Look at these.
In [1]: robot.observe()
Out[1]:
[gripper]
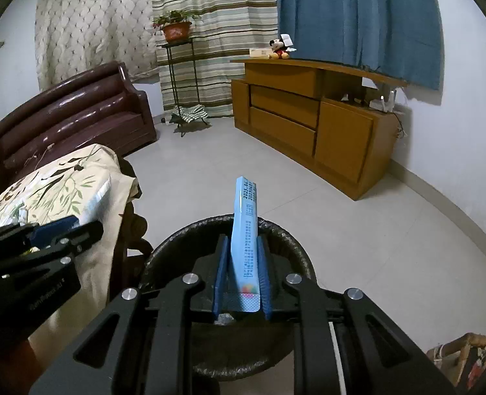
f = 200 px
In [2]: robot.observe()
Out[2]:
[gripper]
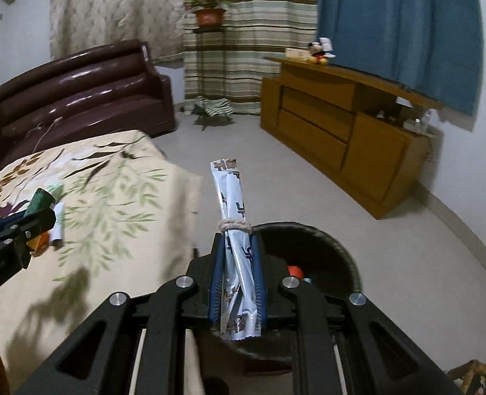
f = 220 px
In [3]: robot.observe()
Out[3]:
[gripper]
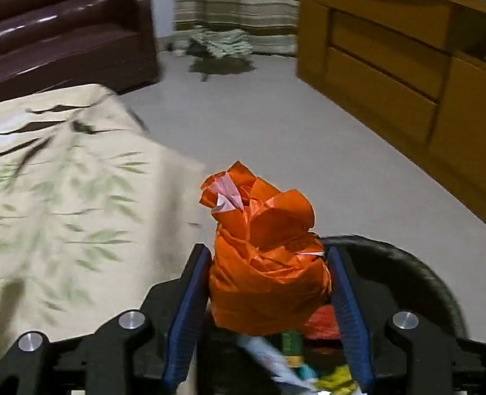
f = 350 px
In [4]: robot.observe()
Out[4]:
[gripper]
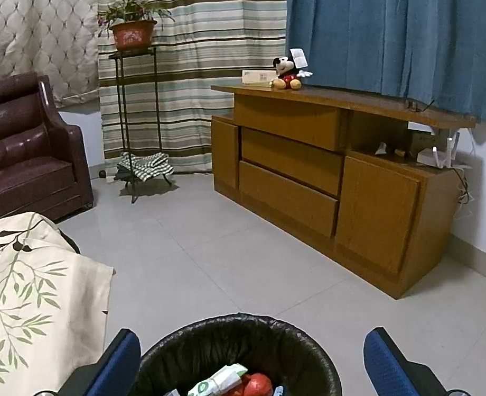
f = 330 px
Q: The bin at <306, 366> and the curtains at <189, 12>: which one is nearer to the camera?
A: Measured from the camera, the closer of the bin at <306, 366> and the curtains at <189, 12> is the bin.
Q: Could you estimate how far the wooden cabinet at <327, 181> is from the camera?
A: The wooden cabinet at <327, 181> has a depth from the camera of 129 cm.
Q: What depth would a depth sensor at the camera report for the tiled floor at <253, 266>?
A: From where the picture was taken, the tiled floor at <253, 266> is about 135 cm away.
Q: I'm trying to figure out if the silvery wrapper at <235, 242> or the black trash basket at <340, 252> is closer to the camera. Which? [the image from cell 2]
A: Between the silvery wrapper at <235, 242> and the black trash basket at <340, 252>, the lens is nearest to the silvery wrapper.
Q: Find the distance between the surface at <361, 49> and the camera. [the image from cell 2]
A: The z-distance from the camera to the surface at <361, 49> is 116 cm.
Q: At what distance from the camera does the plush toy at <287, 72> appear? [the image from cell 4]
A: The plush toy at <287, 72> sits 155 cm from the camera.
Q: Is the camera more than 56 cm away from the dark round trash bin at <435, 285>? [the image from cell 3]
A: nope
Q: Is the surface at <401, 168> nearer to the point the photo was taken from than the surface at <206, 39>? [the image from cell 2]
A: yep
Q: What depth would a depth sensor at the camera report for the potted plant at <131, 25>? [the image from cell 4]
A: The camera's distance to the potted plant at <131, 25> comes out to 168 cm.
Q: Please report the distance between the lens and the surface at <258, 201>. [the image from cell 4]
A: The camera is separated from the surface at <258, 201> by 175 cm.
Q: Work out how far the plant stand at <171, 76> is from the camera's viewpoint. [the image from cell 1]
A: The camera sees the plant stand at <171, 76> at a depth of 171 cm.
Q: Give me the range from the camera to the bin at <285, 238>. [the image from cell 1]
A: In camera coordinates, the bin at <285, 238> has a depth of 27 cm.
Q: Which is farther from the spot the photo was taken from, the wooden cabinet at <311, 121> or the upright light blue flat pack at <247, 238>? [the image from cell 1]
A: Of the wooden cabinet at <311, 121> and the upright light blue flat pack at <247, 238>, the one farther from the camera is the wooden cabinet.
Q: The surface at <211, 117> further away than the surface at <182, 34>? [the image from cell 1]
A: yep
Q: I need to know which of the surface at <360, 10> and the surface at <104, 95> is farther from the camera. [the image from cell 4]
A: Ranking the surface at <360, 10> and the surface at <104, 95> by depth, the farther comes out as the surface at <104, 95>.
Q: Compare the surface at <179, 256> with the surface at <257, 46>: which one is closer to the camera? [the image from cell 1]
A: When the surface at <179, 256> and the surface at <257, 46> are compared by distance to the camera, the closer is the surface at <179, 256>.
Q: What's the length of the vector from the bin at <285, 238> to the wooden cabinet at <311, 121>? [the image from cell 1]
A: Straight-line distance, the bin at <285, 238> to the wooden cabinet at <311, 121>: 98 cm.
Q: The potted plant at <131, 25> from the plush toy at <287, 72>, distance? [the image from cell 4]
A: distance from the potted plant at <131, 25> to the plush toy at <287, 72> is roughly 98 cm
